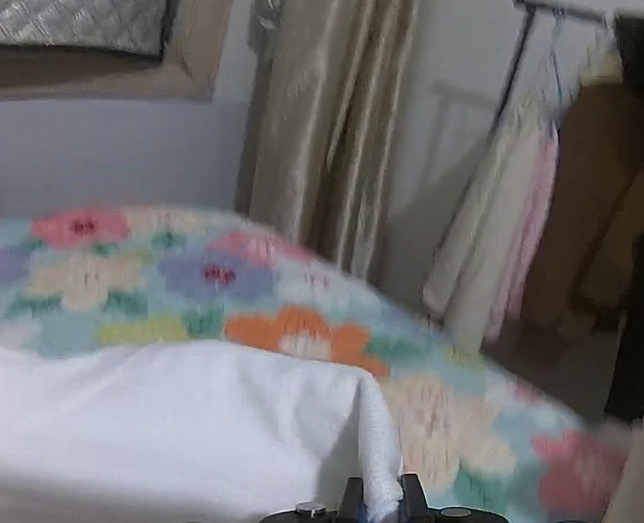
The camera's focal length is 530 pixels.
What's the camera depth reading for the spot at (312, 80)? Measure in cm. Leave out the unit. Answer: 115.0
Depth estimate for the spot at (133, 278), please. Measure in cm. Leave out the unit. Answer: 64.2
Please determine whether the spot at (397, 272) is closer to the camera than the spot at (285, 25). Reply YES or NO. Answer: NO
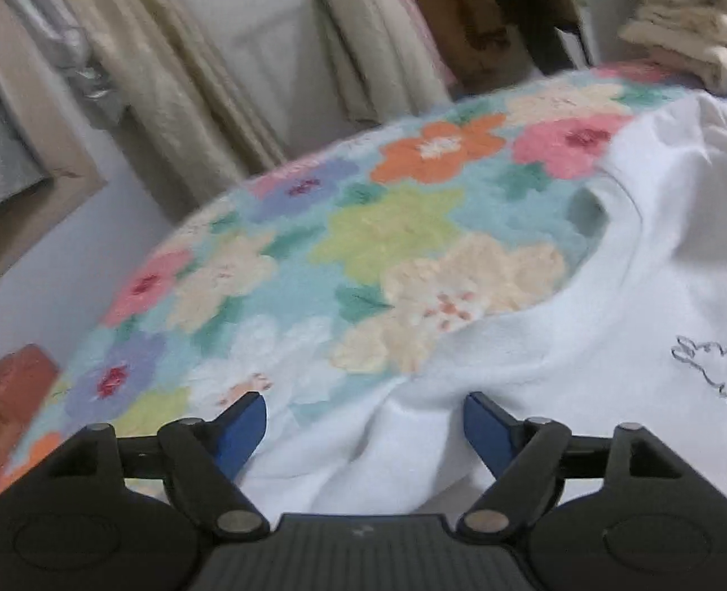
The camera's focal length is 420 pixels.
What's the camera depth reading for the spot at (243, 518)? Measure in cm. Leave out the unit. Answer: 6.0
Depth estimate for the spot at (516, 335), please. Measure in cm. Leave out the unit. Answer: 18.0
Please determine whether the spot at (440, 253) is closer to the camera than the spot at (4, 230). Reply YES or NO. Answer: YES
